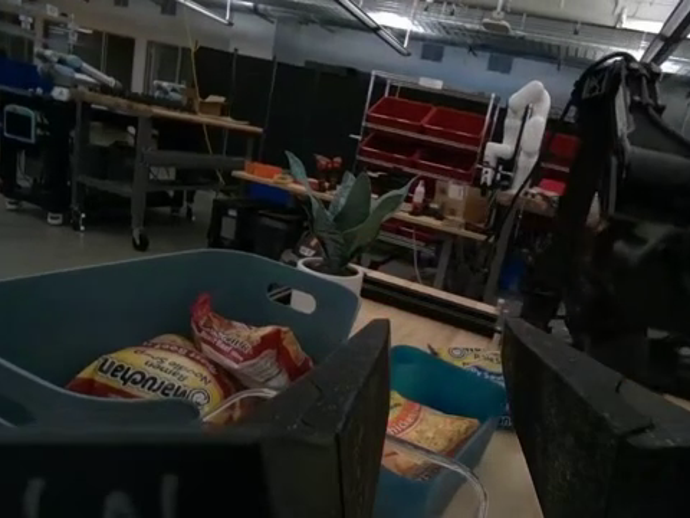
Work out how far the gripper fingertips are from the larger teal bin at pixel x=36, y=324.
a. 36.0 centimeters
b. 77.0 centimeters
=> a
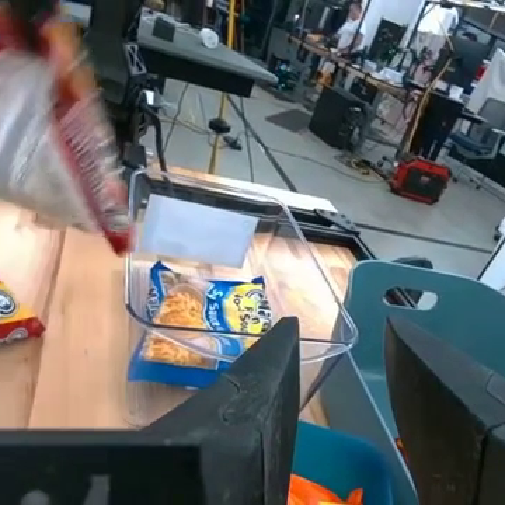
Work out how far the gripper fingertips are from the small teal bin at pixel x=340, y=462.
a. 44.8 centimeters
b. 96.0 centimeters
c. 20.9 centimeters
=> c
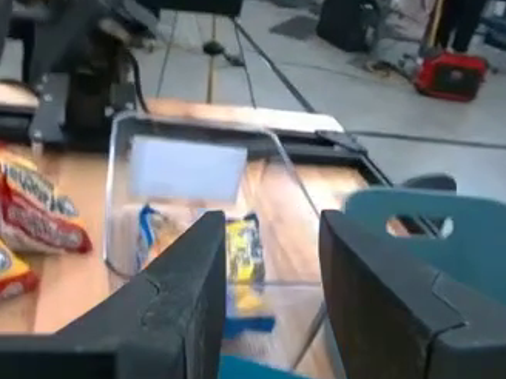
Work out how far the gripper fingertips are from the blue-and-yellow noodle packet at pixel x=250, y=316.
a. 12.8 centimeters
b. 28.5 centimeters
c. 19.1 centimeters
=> b
